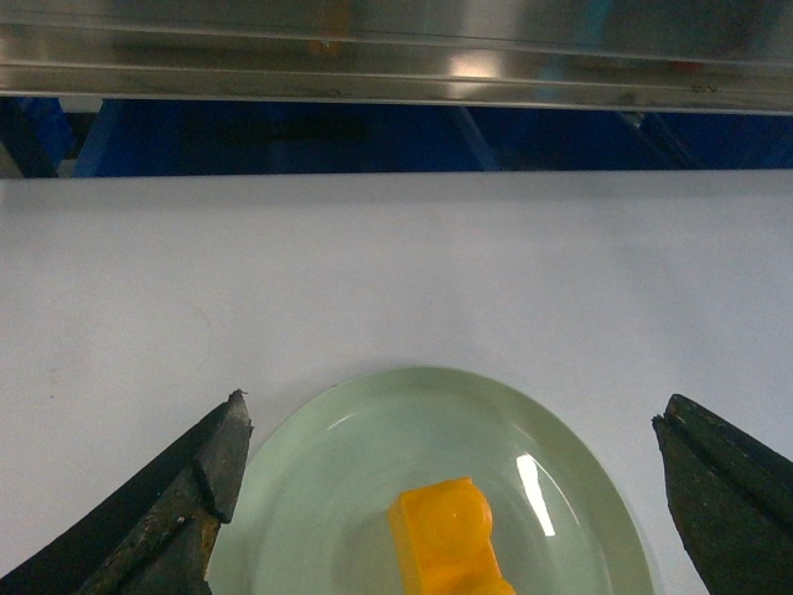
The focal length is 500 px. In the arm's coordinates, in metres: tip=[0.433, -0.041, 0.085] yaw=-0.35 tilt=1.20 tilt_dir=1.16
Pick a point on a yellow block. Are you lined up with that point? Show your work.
Yellow block: pixel (452, 539)
Spot straight below the gripper: (384, 563)
Error right in the picture: about 0.019 m
Error up in the picture: about -0.002 m
Picture right, in the arm's axes = (cos(yaw), sin(yaw)) = (cos(-0.35), sin(-0.35)) = (0.939, -0.343)
Picture up, in the arm's axes = (-sin(yaw), cos(yaw)) = (0.343, 0.939)
Move = error right * picture right + error up * picture up = 0.019 * (0.939, -0.343) + (-0.002) * (0.343, 0.939) = (0.017, -0.008) m
Target = tip + move = (0.433, -0.041) + (0.017, -0.008) = (0.450, -0.049) m
Distance to move = sqrt(0.017^2 + (-0.008)^2) = 0.019 m
Lined up (within 0.02 m)? 0.019 < 0.02, so yes
